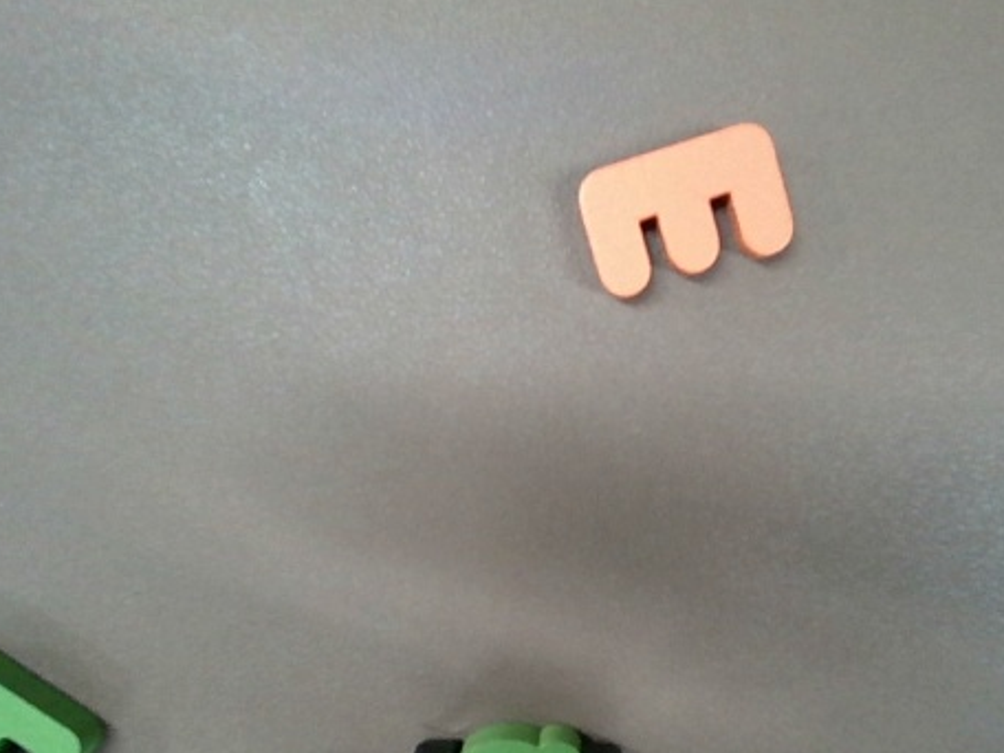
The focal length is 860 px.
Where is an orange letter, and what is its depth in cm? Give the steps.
Location: (668, 186)
Edge pixels: (588, 239), (782, 181)
Apparent span = √((782 - 588)² + (239 - 181)²) = 202 px
Actual span ≈ 3.2 cm
Distance = focal length × actual span / apparent span = 860 × 3.2 / 202 = 13.6 cm
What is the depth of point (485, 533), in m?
0.151
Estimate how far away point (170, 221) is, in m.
0.143
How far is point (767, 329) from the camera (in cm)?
14.5
